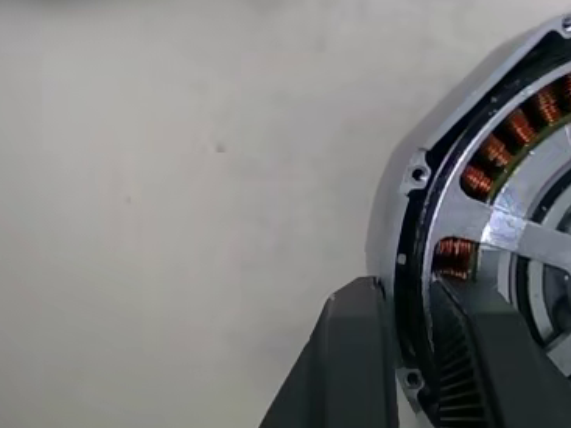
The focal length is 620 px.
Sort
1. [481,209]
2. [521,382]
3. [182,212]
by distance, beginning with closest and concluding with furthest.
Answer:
[521,382] → [481,209] → [182,212]

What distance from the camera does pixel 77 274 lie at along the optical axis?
13.0cm

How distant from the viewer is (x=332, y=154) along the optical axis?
13.6cm

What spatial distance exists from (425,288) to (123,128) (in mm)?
77

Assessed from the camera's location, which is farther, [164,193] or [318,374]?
[164,193]

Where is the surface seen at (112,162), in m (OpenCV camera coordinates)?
(-0.037, -0.011, 0.135)

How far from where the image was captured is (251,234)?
0.434ft

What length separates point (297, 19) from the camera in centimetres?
14.2

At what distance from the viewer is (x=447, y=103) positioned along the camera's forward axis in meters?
0.130

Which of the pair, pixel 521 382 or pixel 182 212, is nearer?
pixel 521 382

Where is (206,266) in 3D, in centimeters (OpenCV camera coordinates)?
(-1.6, 1.1, 13.1)

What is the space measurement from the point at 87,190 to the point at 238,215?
0.032m

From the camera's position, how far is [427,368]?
0.096m

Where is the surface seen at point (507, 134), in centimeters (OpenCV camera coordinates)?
(3.4, -1.2, 9.3)

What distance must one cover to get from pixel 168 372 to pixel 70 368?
20 millimetres

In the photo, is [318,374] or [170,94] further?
[170,94]

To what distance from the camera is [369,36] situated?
0.142m

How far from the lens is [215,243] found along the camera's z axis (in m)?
0.132

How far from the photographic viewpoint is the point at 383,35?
14.2 centimetres

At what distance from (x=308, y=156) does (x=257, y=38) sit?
30 mm

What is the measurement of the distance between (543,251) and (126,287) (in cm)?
8.3

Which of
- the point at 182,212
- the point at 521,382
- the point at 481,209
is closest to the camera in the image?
the point at 521,382
